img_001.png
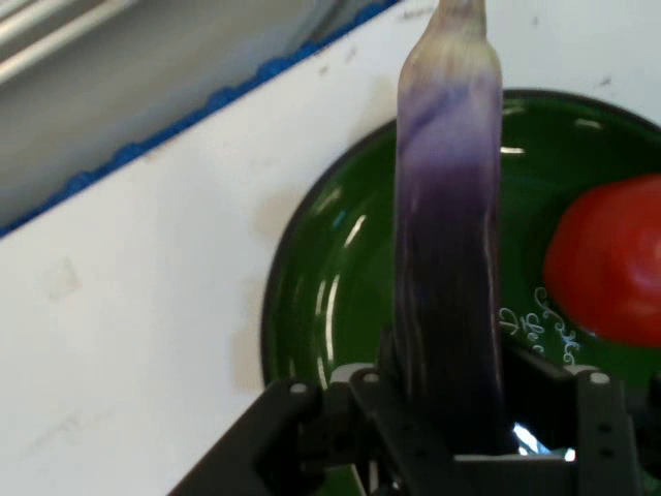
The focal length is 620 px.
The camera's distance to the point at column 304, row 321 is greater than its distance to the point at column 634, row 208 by 55 millimeters.
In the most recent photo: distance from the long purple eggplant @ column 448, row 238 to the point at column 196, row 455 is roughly 212 millimeters
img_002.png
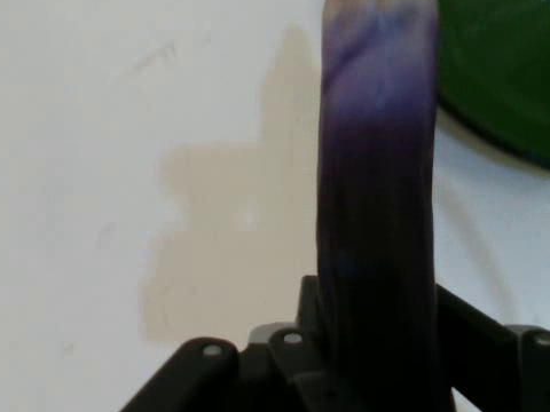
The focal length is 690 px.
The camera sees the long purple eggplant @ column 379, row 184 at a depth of 146 millimeters.
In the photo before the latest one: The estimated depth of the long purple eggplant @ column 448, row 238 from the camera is 146 millimeters.
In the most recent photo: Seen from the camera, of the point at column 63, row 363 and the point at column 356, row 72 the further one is the point at column 63, row 363.
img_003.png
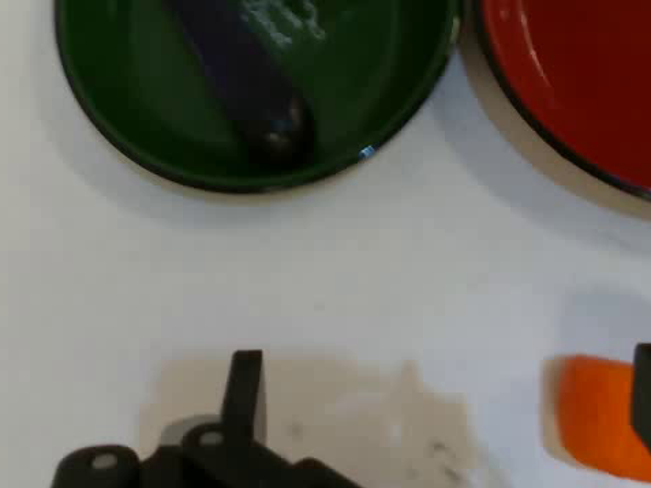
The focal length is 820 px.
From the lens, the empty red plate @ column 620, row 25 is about 438 millimeters away.
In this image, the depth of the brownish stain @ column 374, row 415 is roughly 423 millimeters.
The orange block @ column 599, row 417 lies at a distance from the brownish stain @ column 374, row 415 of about 107 millimeters.
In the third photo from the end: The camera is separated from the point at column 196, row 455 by 305 millimeters.
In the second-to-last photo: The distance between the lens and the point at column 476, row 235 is 334 millimeters.
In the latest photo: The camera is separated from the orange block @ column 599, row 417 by 384 millimeters.
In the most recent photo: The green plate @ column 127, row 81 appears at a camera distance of 464 millimeters.
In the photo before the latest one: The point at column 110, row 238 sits 356 millimeters from the camera.
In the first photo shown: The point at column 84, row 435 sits 314 millimeters from the camera.
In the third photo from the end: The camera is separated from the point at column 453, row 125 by 144 millimeters.
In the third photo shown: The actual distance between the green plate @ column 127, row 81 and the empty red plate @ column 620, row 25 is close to 268 millimeters.
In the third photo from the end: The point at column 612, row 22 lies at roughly 314 millimeters from the camera.
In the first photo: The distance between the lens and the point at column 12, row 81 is 302 millimeters.
